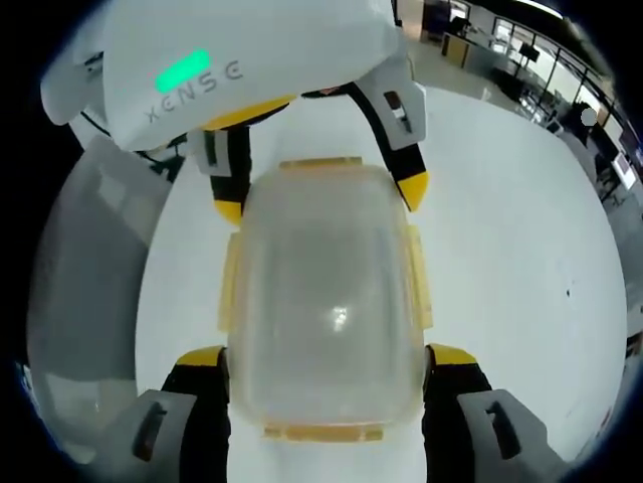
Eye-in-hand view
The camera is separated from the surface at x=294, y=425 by 7.2 cm.
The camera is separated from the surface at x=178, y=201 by 24.6 cm.
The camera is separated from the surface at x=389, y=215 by 11.3 cm.
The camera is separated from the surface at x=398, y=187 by 11.7 cm.
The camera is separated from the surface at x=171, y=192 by 25.6 cm.
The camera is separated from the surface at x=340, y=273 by 10.0 cm.
